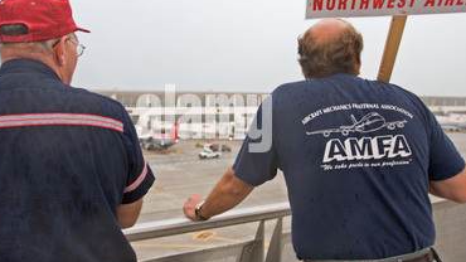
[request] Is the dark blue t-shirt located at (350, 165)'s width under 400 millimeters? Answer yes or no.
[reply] no
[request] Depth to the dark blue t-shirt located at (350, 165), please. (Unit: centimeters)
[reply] 123.6 centimeters
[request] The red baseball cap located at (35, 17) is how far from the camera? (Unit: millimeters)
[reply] 1171 millimeters
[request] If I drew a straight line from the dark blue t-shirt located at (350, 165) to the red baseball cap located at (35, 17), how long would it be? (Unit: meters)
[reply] 0.876 meters
